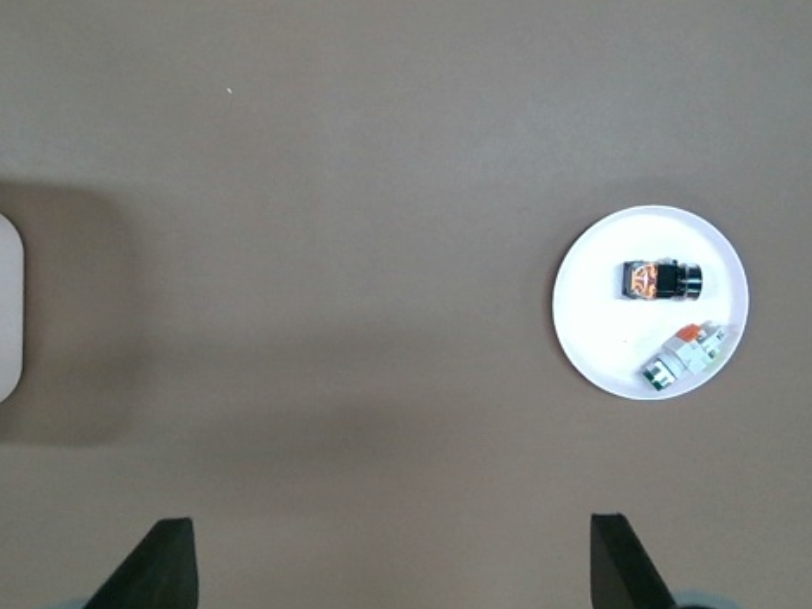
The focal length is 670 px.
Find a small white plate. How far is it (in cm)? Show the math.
Location: (612, 334)
Edge pixels: (553, 302), (747, 302)
Size in the image = 747 - 553 = 194 px
Actual size ≈ 18.6 cm
Depth = focal length × actual size / size in the image = 670 × 18.6 / 194 = 64.2 cm
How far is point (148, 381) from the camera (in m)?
0.654
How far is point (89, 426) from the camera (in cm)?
65.8
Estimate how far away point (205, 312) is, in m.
0.648
